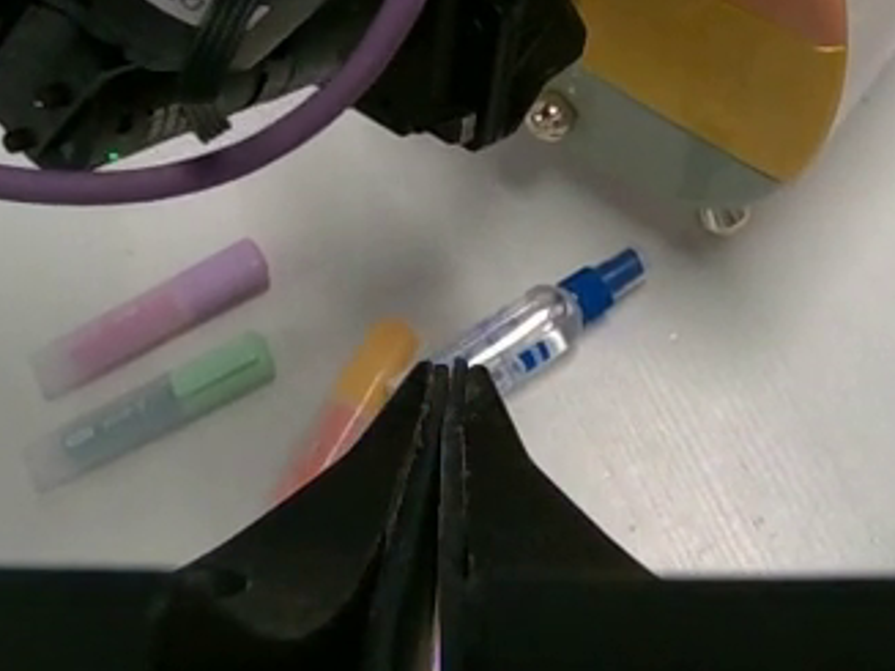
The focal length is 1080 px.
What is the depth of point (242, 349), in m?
0.49
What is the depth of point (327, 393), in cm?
49.2
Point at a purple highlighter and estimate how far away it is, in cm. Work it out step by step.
Position in the image: (231, 277)
Opposite edges: (36, 378), (264, 259)
Span in the image = sqrt((264 - 36)^2 + (378 - 259)^2) = 257 px
Real span: about 12.2 cm
Depth = focal length * real span / span in the image = 1080 * 12.2 / 257 = 51.3 cm
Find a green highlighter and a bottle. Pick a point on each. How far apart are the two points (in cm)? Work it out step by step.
Green highlighter: at (217, 379), depth: about 48.6 cm
Bottle: at (529, 338), depth: about 47.1 cm
Difference across the image: about 14.2 cm
Depth difference = 48.6 - 47.1 = 1.5 cm
Straight-line distance = sqrt(difference across the image^2 + depth difference^2) = sqrt(14.2^2 + 1.5^2) = 14.3 cm
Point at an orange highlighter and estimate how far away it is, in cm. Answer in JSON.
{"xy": [381, 360], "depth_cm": 48.1}
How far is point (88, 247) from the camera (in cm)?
53.9
